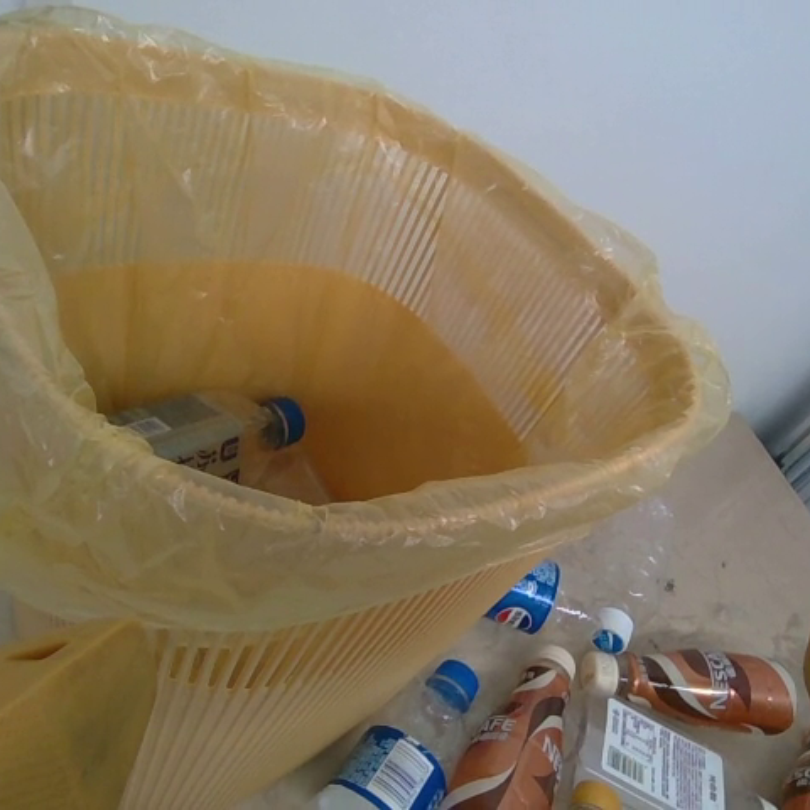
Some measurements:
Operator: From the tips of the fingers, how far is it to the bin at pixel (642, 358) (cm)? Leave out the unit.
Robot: 20.8
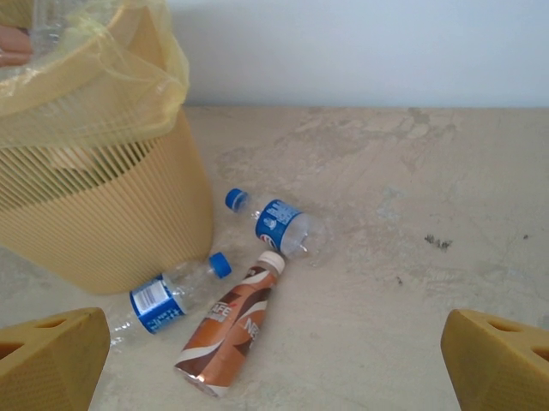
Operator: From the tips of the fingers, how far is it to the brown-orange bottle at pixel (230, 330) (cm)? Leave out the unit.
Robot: 25.9
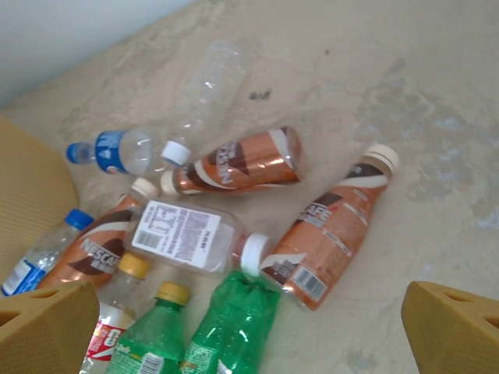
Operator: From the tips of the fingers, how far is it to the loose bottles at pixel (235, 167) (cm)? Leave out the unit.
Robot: 21.2
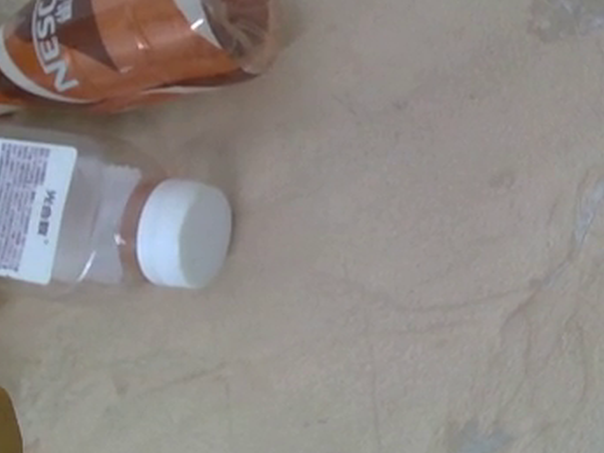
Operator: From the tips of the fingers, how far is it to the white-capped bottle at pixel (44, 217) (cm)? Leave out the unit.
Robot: 20.2
